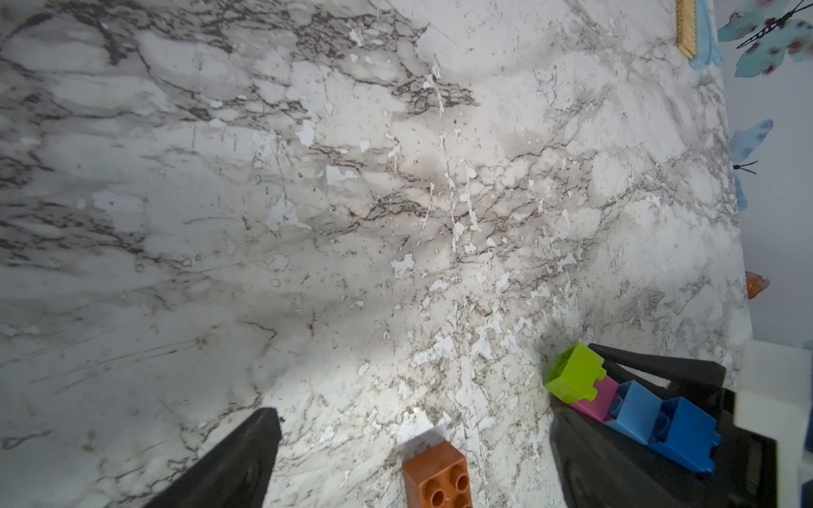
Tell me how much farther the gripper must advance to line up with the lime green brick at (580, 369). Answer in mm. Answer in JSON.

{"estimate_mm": 81}

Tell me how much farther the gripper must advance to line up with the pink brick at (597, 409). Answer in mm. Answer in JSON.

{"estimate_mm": 67}

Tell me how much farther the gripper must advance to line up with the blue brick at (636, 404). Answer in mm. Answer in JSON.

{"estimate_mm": 61}

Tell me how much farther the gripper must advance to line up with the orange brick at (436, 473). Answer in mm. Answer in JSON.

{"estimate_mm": 25}

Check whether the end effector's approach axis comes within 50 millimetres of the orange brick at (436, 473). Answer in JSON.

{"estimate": false}

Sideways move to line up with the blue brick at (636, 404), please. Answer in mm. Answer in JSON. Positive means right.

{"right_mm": 146}

